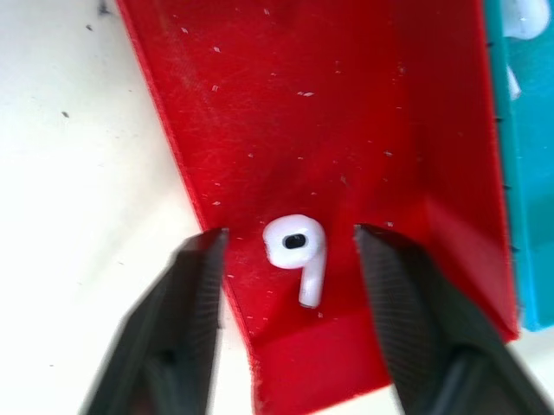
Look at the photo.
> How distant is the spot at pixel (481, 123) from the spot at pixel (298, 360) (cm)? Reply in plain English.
9 cm or so.
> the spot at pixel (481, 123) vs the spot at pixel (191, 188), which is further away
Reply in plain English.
The spot at pixel (191, 188) is deeper.
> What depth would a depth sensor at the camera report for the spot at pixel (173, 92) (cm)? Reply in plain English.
Roughly 10 cm from the viewpoint.
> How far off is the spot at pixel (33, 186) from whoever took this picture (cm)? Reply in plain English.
10 cm from the camera.
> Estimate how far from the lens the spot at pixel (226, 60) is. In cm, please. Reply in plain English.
The camera is 10 cm from the spot at pixel (226, 60).
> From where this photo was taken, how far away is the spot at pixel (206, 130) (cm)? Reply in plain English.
10 cm.
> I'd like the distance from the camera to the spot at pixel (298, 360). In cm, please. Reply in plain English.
I'd estimate 11 cm.
